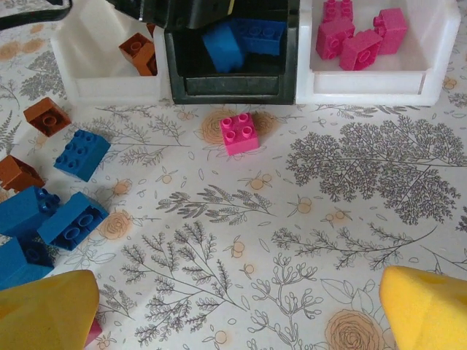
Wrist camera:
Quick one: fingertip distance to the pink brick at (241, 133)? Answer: The fingertips are 0.192 m from the pink brick at (241, 133).
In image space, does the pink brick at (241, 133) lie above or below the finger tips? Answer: The pink brick at (241, 133) appears above the finger tips in the shot.
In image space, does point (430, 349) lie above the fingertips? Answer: No.
